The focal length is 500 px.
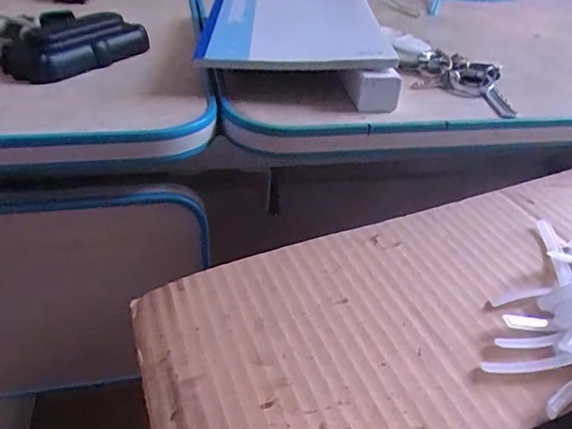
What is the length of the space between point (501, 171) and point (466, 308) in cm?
15.9

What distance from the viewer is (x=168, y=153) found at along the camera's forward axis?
313 millimetres

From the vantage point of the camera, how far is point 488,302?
26.4 centimetres

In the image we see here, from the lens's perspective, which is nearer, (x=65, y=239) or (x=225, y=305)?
(x=225, y=305)

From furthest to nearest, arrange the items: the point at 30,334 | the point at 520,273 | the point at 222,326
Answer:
the point at 30,334 > the point at 520,273 > the point at 222,326

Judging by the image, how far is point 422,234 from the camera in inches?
12.26

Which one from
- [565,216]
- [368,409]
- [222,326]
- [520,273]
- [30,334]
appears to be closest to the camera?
[368,409]

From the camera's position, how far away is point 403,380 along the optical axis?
22.8 cm

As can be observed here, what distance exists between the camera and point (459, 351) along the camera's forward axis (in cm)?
24.1

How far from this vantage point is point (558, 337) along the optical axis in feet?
0.778

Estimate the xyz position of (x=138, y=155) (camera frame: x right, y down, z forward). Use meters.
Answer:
(-0.090, -0.036, 0.304)

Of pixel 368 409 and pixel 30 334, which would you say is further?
pixel 30 334

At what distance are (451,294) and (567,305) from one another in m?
0.055

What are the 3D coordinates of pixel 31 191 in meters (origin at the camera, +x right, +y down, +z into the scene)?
(-0.158, -0.014, 0.311)

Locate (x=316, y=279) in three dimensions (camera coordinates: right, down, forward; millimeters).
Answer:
(17, 36, 278)

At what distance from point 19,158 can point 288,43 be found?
1.208 ft

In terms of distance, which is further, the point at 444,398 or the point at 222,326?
the point at 222,326

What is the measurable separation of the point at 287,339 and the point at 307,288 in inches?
1.44

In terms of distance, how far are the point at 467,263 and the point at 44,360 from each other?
1.080ft

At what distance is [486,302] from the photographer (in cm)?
26.4

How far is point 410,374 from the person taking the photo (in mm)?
231

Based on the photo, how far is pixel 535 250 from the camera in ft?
0.978

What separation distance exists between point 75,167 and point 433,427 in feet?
0.797
